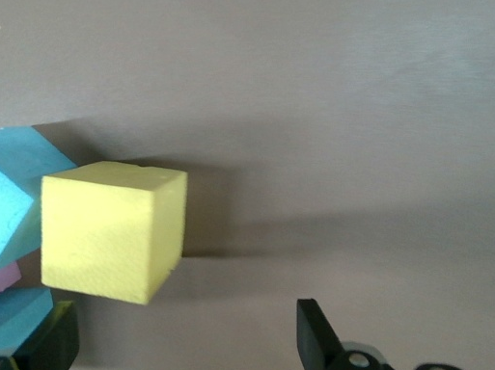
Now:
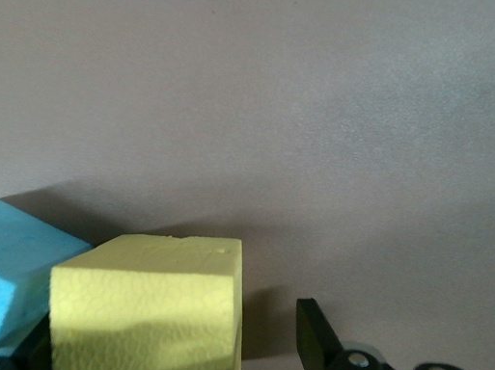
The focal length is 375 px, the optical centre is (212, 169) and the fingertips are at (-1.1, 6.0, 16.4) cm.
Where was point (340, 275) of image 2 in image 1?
[278, 208]
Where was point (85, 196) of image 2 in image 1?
[92, 131]
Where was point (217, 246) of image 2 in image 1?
[163, 174]
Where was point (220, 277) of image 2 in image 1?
[145, 191]
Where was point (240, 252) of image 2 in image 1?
[182, 181]
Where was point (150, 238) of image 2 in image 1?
[120, 165]
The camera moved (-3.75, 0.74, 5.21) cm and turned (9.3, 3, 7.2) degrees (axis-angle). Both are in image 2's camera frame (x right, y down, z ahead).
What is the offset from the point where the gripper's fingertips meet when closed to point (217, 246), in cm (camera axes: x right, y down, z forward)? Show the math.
Same point in image 1: (163, 174)
Lens distortion: small
With the camera's turn undone = (163, 174) rotated by (-9.3, -3, -7.2) degrees = (147, 243)
Shift in x = 147 − 217 = -70 px
Pixels from centre = 147 − 212 = -65 px
Depth = (focal length × move right − pixels from centre × move ahead) / shift = (375 × (-3.75) − (-65) × 5.21) / (-70) = (-1406.25 − (-338.65)) / (-70) = -1067.6 / (-70) = 15.3 cm
Right of the camera = (x − centre x) × depth / focal length = (217 − 212) × 15.3 / 375 = 0.2 cm
Down from the camera = (y − centre y) × depth / focal length = (246 − 169) × 15.3 / 375 = 3.1 cm
From the fingertips = (right, down, depth) − fingertips = (0.2, 3.1, 15.3) − (-1.1, 6.0, 16.4) = (1.3, -2.9, -1.1) cm
Is that point where the fingertips would close? no
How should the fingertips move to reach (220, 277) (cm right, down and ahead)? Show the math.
Same point in image 1: (145, 191)
Lens distortion: small
With the camera's turn undone = (145, 191) rotated by (-9.3, -3, -7.2) degrees = (130, 264)
Shift in x = 130 − 220 = -90 px
Pixels from centre = 130 − 212 = -82 px
Depth = (focal length × move right − pixels from centre × move ahead) / shift = (375 × (-3.75) − (-82) × 5.21) / (-90) = (-1406.25 − (-427.22)) / (-90) = -979.03 / (-90) = 10.9 cm
Right of the camera = (x − centre x) × depth / focal length = (220 − 212) × 10.9 / 375 = 0.2 cm
Down from the camera = (y − centre y) × depth / focal length = (277 − 169) × 10.9 / 375 = 3.1 cm
From the fingertips = (right, down, depth) − fingertips = (0.2, 3.1, 10.9) − (-1.1, 6.0, 16.4) = (1.3, -2.9, -5.5) cm
Is that point where the fingertips would close? no
